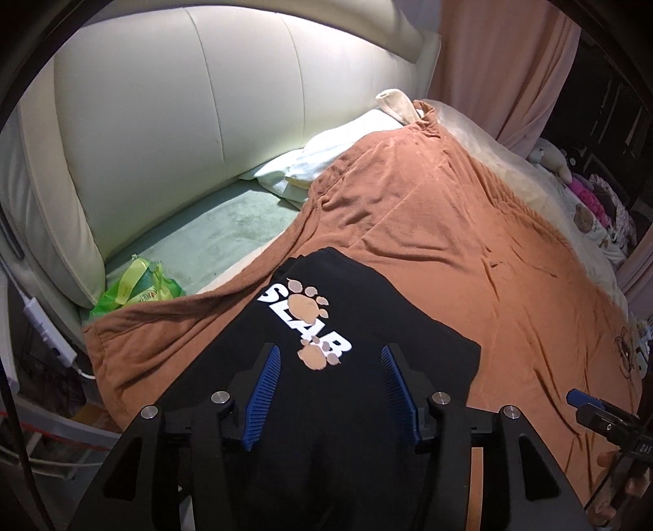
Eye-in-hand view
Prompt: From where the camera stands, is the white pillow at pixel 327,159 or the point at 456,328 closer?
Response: the point at 456,328

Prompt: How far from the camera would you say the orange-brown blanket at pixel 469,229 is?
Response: approximately 510 mm

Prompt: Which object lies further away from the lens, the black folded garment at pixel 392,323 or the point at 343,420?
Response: the black folded garment at pixel 392,323

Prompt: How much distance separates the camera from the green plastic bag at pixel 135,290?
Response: approximately 246 mm

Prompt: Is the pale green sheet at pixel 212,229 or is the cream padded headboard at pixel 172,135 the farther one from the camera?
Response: the pale green sheet

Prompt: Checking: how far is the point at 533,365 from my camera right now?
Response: approximately 340 mm

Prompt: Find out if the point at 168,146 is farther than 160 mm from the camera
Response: yep

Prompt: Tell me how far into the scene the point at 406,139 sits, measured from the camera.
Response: approximately 502 mm

